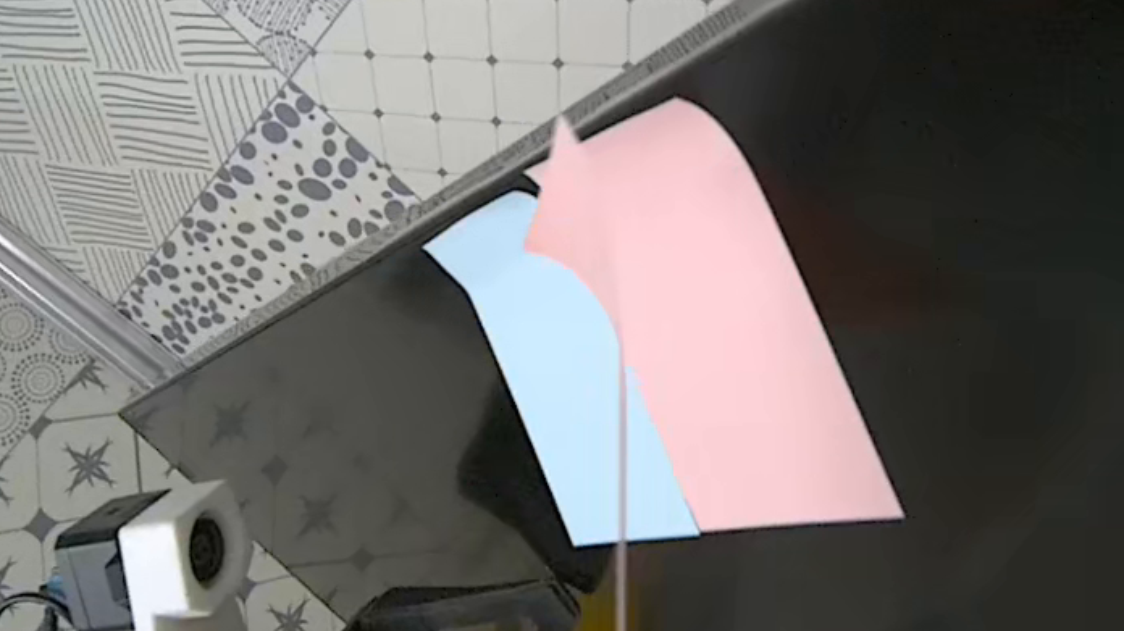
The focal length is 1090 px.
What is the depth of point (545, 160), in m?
0.212
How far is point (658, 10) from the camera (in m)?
0.592
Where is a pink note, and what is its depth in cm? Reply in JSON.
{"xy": [659, 228], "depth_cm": 19.8}
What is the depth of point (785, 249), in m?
0.188
